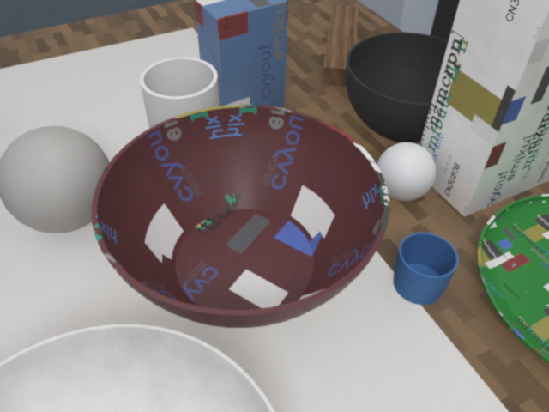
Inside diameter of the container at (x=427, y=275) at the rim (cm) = 3 cm
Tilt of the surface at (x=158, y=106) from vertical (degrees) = 0 deg
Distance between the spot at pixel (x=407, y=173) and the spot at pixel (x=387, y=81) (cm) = 14 cm
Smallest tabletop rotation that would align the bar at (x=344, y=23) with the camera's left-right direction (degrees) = 82 deg
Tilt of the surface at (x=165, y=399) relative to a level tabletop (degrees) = 52 deg
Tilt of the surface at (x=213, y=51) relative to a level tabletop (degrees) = 90 deg
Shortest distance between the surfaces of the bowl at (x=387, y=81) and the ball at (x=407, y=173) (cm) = 2 cm
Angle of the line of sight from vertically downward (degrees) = 44 deg
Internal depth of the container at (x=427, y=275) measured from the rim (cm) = 3 cm
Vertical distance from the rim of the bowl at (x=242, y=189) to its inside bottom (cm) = 6 cm
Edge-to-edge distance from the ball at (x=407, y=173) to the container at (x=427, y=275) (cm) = 4 cm
